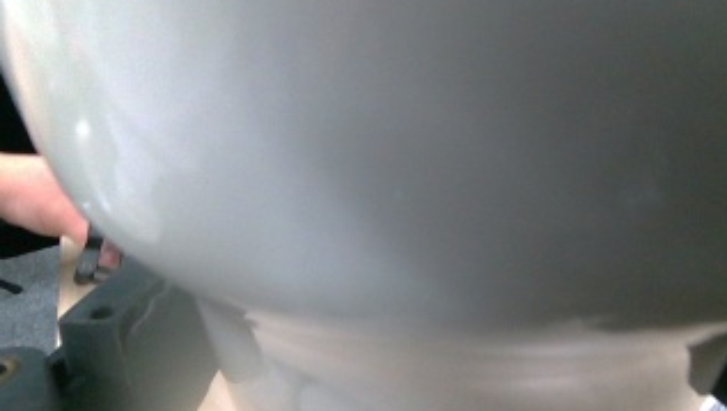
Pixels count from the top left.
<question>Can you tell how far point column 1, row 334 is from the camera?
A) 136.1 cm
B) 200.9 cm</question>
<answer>A</answer>
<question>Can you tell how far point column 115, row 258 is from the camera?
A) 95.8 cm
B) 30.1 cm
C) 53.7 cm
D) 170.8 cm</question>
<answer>B</answer>
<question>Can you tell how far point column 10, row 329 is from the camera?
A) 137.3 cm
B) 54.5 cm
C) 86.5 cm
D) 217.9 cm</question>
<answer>A</answer>
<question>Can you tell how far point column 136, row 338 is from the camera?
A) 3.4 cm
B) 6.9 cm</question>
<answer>B</answer>
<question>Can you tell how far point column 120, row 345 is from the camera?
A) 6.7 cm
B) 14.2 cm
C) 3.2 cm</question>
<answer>A</answer>
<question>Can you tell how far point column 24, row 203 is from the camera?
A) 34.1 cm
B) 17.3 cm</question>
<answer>A</answer>
